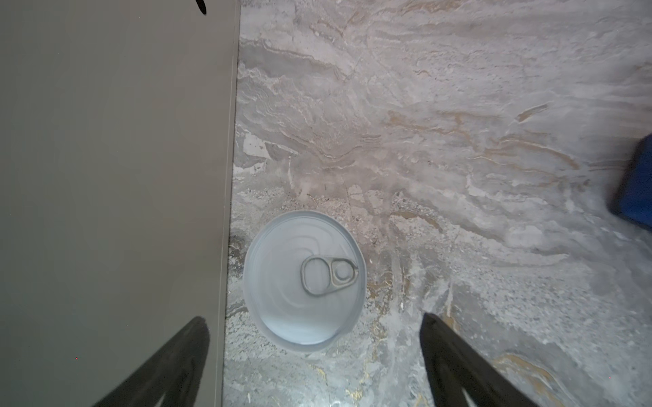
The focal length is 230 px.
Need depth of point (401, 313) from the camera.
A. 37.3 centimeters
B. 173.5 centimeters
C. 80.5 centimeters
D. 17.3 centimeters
D
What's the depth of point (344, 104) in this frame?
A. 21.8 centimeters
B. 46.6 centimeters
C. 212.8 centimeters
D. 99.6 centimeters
A
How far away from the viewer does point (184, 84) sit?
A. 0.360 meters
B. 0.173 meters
B
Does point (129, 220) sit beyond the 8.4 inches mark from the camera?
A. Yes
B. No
B
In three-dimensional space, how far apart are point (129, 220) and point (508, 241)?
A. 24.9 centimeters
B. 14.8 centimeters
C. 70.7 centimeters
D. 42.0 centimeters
A
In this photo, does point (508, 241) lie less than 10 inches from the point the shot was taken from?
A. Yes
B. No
A
